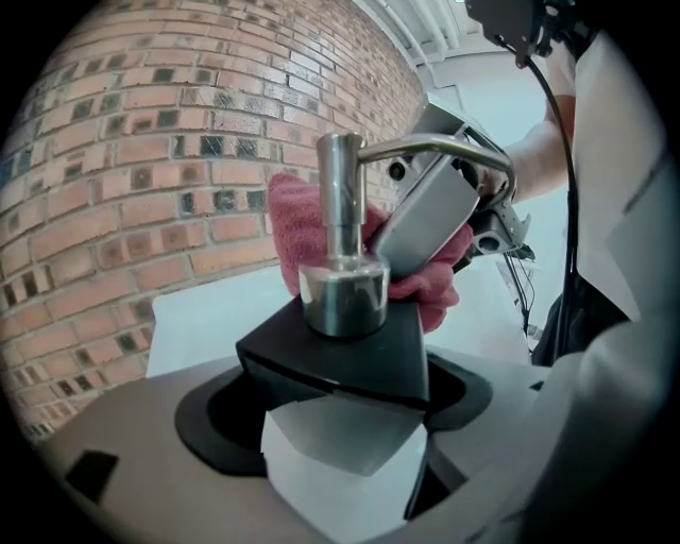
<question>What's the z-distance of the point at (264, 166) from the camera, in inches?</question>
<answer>13.1 in</answer>
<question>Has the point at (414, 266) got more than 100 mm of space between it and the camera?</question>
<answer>nope</answer>
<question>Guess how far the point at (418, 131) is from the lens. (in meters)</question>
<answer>0.102 m</answer>
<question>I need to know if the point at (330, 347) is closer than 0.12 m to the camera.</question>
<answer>yep</answer>
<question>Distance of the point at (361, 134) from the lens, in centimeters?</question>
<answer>55.8 cm</answer>
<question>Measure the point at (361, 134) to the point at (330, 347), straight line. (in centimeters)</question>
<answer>78.3 cm</answer>
